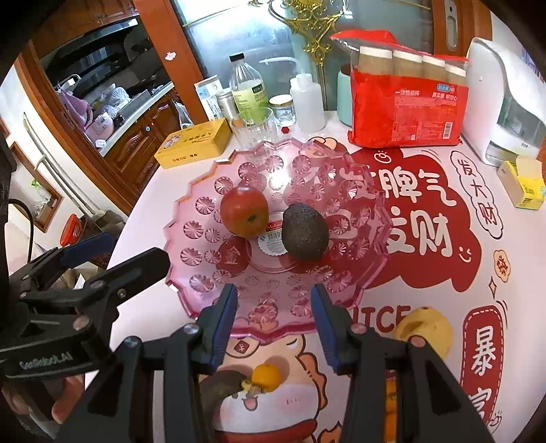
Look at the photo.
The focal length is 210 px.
hey which is further back, the red apple or the small orange @ (266, 374) red apple
How broad is the red apple? Report lengths in cm. Leave out the unit. 6.4
please estimate depth for the dark avocado
Report lengths in cm. Leave out the unit. 22.3
I need the width of the dark avocado. Report lengths in cm. Leave out the unit. 5.2
Kindly provide the distance between the dark avocado @ (306, 237) and the red apple @ (243, 208). Report lengths in cm. Leave out the unit. 8.5
